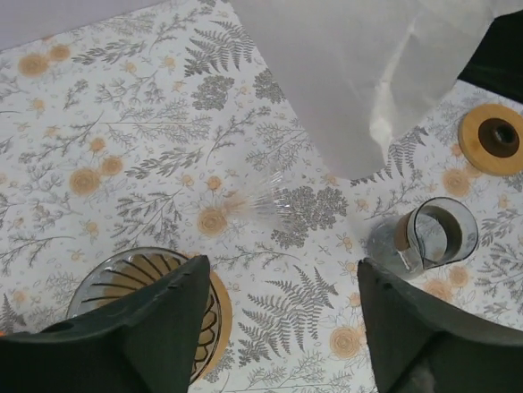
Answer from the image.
the white paper filter less than 4.9 cm from the end effector fingertips
(yes/no) -> no
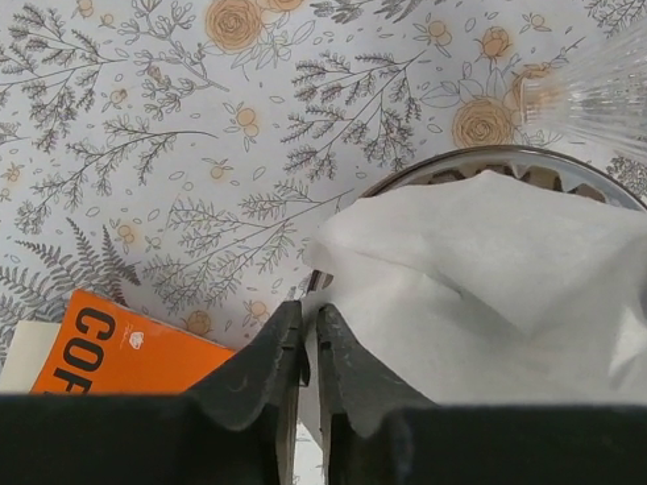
the orange label less than 30 cm from the end effector fingertips
(yes/no) -> yes
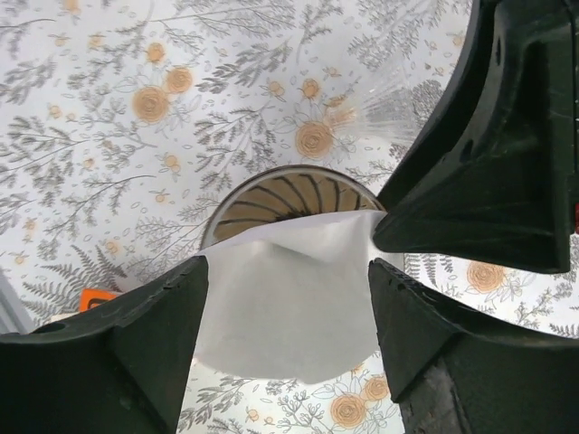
the orange label less than 50 cm from the end effector fingertips
(yes/no) -> yes
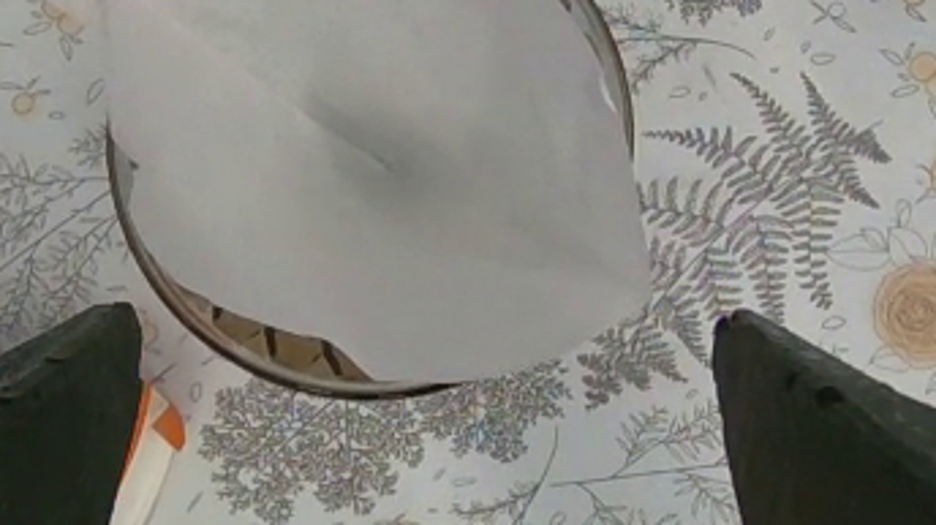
the white paper filter less than 8 cm from the end effector fingertips
(yes/no) -> yes
